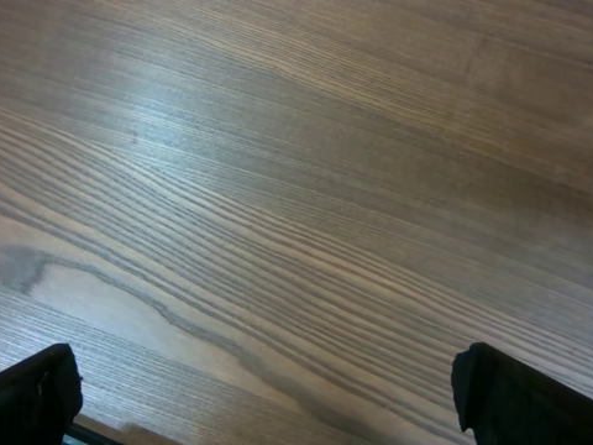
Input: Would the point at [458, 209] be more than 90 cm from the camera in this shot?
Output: no
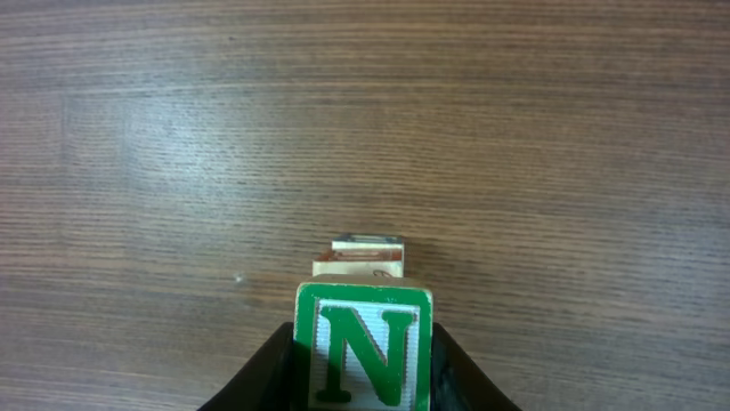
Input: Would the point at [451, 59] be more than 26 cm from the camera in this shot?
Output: no
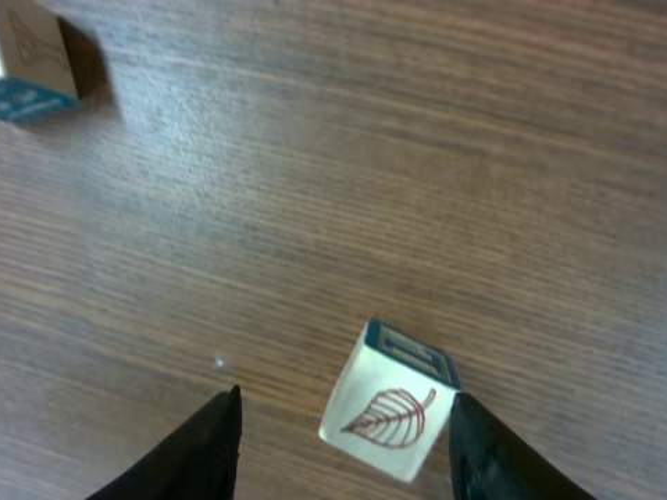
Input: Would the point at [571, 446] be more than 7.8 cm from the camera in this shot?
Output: yes
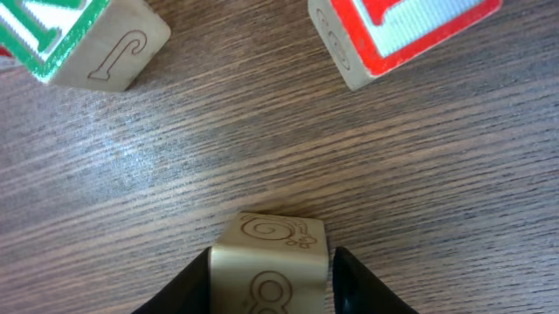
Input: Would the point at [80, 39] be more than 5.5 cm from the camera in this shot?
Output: yes
